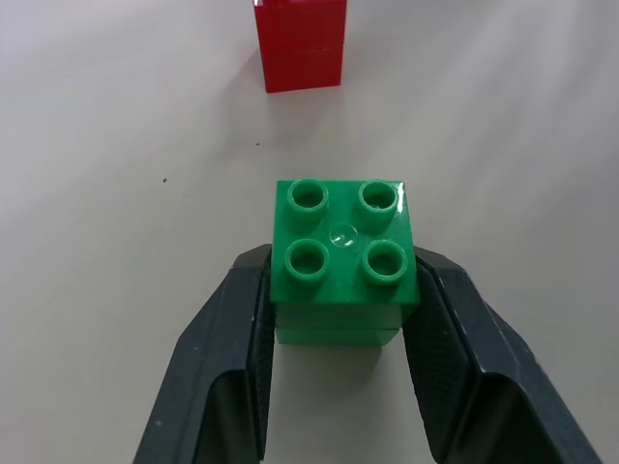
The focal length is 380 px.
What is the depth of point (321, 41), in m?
0.145
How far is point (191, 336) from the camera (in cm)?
6.4
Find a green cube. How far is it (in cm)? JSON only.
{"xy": [344, 289], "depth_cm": 7.7}
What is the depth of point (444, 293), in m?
0.070
